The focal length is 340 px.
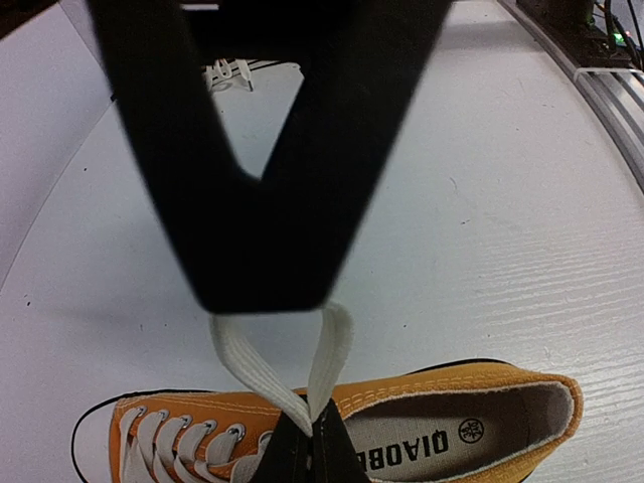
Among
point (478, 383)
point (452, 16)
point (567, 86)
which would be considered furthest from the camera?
point (452, 16)

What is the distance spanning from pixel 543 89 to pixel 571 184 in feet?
0.402

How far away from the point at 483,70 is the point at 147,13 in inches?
13.67

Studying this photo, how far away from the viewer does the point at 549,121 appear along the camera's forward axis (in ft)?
0.740

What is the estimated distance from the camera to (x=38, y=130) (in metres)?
0.447

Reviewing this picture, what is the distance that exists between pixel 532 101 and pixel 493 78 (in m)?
0.049

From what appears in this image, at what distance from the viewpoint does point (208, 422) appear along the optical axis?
120mm

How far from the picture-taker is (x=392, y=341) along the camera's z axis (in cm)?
17.3

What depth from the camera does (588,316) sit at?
14.2 centimetres

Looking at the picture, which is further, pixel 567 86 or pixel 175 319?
pixel 567 86

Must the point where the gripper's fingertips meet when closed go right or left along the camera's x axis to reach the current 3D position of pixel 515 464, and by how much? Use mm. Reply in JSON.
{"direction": "right", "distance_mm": 60}

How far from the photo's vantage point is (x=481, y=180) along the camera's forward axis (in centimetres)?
21.4

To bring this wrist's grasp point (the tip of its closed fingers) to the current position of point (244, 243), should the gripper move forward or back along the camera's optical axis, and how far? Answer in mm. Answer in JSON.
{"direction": "back", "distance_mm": 57}

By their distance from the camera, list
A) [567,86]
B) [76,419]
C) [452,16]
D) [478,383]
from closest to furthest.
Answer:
[478,383] → [76,419] → [567,86] → [452,16]

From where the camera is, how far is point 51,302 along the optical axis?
10.99 inches

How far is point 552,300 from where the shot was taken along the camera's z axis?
15.5 centimetres

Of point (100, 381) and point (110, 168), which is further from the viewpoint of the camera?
point (110, 168)

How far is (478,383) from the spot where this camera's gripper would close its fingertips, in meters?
0.052

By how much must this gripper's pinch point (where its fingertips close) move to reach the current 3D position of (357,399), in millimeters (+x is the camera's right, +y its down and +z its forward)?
(14, 1, 8)

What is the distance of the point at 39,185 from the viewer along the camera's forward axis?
0.452 m

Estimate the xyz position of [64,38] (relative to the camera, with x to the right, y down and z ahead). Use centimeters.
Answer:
(-49.6, -39.2, 48.0)

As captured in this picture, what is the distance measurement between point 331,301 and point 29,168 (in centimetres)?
56.1

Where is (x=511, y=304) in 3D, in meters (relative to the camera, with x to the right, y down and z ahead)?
(0.108, 0.038, 0.162)

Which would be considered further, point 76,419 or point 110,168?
point 110,168

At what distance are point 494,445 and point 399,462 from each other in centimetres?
4.1

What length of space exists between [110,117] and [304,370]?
573 mm

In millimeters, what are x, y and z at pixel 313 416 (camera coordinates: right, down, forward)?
(0, 47, 80)
